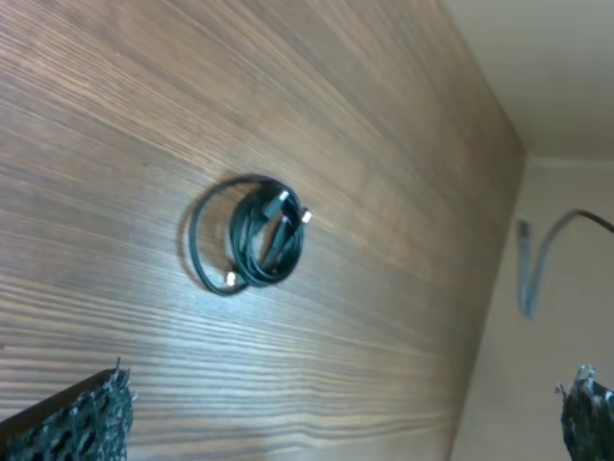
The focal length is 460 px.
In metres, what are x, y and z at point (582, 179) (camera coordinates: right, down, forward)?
(0.614, -0.114, 0.958)

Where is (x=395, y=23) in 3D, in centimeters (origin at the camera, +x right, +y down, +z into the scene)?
(11.5, -26.9, 58.5)

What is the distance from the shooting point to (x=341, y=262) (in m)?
0.578

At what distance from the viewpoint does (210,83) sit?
0.407 m

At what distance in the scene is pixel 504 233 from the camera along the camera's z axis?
3.272ft

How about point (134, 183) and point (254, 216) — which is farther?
point (254, 216)

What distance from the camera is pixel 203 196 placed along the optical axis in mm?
418

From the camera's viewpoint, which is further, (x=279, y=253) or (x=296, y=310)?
(x=296, y=310)

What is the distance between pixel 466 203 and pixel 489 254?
18.3 centimetres

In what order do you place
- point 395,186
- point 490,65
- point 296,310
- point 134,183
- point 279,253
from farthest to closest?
1. point 490,65
2. point 395,186
3. point 296,310
4. point 279,253
5. point 134,183

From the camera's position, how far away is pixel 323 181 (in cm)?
52.9

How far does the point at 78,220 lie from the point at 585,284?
3.066ft

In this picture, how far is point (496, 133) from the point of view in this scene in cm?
88.1

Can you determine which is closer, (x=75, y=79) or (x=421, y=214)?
(x=75, y=79)

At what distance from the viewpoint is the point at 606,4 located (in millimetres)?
557

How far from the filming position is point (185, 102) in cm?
39.2

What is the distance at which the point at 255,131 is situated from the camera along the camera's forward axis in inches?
17.71

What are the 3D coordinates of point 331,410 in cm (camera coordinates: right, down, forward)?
(3.4, 24.0, 60.5)

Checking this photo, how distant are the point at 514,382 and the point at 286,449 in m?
0.599

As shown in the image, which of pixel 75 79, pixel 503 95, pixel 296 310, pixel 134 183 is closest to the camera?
pixel 75 79

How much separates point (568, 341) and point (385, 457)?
46.1cm

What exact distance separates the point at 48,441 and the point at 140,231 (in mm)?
322

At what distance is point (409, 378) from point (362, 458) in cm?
15.0
